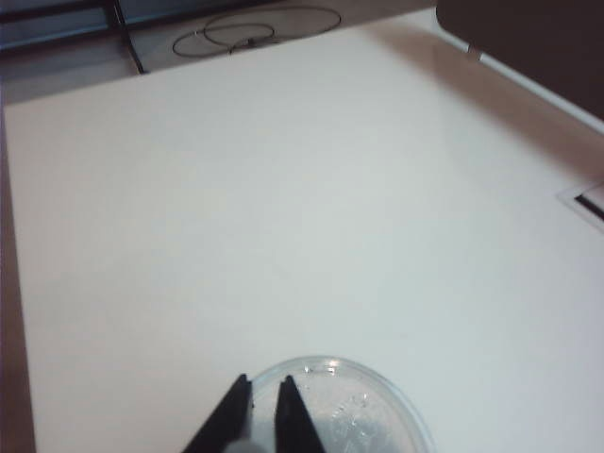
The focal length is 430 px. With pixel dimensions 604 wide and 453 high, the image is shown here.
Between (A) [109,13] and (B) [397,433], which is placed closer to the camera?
(B) [397,433]

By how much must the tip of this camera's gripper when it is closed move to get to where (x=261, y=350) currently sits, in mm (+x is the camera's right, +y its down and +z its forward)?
(-30, 70, 271)

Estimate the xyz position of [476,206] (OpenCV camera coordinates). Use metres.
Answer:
(0.188, -0.021, 0.481)

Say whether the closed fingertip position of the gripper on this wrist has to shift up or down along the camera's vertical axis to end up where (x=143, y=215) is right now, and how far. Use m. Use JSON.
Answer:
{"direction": "up", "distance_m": 0.048}

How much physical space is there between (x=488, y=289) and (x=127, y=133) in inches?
19.17

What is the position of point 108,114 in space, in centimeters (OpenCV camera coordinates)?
(-28.4, -15.8, 61.6)

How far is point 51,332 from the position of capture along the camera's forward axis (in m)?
0.382

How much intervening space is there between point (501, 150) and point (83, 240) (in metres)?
0.503

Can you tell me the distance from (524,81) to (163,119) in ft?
1.772

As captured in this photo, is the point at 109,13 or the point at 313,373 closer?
the point at 313,373

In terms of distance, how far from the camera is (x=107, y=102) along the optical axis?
25.10 inches

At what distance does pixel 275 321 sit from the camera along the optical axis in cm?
38.5

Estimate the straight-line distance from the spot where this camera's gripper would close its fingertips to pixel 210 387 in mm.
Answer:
276

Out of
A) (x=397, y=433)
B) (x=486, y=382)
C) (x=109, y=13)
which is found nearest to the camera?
(x=397, y=433)

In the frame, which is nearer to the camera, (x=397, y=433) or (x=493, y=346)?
(x=397, y=433)

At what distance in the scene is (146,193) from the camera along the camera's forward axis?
50.3 centimetres

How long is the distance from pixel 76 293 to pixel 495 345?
384mm

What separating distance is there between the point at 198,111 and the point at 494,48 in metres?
0.457

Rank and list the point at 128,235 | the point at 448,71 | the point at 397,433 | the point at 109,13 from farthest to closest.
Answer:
the point at 109,13 > the point at 448,71 > the point at 128,235 > the point at 397,433

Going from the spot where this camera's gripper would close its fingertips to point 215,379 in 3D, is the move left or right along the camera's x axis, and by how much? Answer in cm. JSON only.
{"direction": "left", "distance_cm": 6.6}

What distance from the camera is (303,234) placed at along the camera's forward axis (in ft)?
1.496

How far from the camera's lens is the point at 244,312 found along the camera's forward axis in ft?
1.286

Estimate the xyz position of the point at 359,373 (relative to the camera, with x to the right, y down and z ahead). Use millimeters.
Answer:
(24, 69, 199)

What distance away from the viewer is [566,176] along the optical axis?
512 millimetres

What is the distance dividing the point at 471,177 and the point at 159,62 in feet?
6.188

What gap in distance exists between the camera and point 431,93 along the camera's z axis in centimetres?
64.0

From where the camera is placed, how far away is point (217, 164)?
537 millimetres
